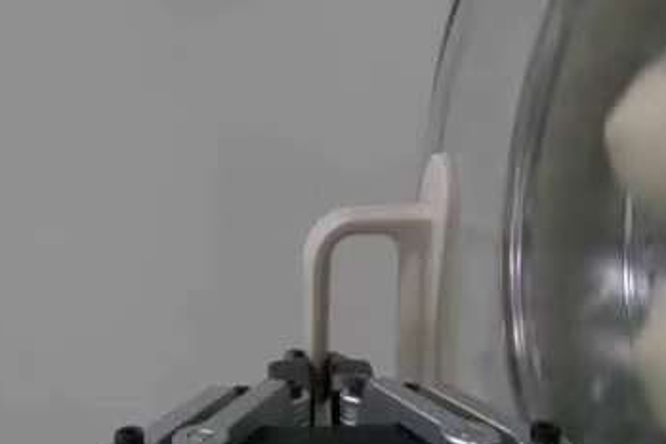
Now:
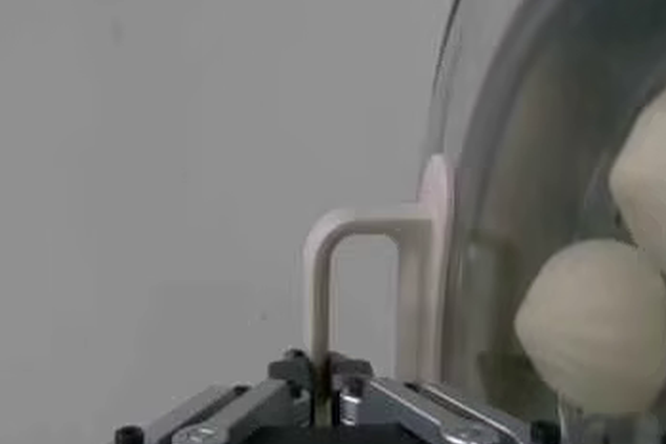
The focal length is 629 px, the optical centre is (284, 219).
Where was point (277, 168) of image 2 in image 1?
[345, 36]
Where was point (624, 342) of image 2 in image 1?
out of view
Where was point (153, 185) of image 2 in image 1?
[221, 45]
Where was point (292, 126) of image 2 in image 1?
out of view
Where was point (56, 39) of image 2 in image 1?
out of view
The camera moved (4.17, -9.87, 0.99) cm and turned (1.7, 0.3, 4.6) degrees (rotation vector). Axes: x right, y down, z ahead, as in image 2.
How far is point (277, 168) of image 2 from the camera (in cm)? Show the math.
In image 1: (345, 36)
Lens distortion: small
Corrected for the turn = (345, 36) rotated by (-1.7, -0.3, -4.6) degrees = (327, 52)
Disparity in y = 52 - 168 = -116 px
Pixels from centre = 52 - 219 = -167 px
Depth = (focal length * move down - pixels from centre * move ahead) / disparity = (629 * (-9.87) - (-167) * 0.99) / (-116) = (-6208.23 - (-165.33)) / (-116) = -6042.9 / (-116) = 52.1 cm
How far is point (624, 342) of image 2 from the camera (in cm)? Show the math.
In image 1: out of view, so can't triangulate
Estimated depth: about 25.6 cm
